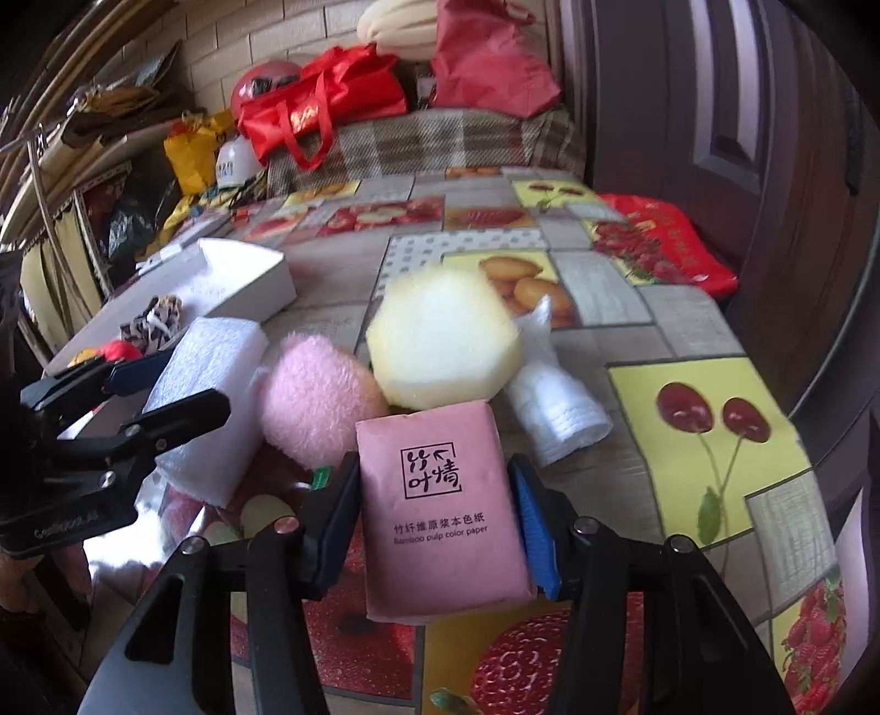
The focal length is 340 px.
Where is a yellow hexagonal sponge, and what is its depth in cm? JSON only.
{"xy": [446, 341], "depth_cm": 12.8}
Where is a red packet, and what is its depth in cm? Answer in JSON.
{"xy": [665, 236], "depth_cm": 49.7}
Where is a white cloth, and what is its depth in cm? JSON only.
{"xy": [556, 407], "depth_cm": 12.8}
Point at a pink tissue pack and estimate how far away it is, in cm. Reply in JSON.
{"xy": [441, 512], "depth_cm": 9.4}
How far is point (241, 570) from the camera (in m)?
0.061
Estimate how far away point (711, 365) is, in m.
0.171
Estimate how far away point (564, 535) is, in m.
0.073
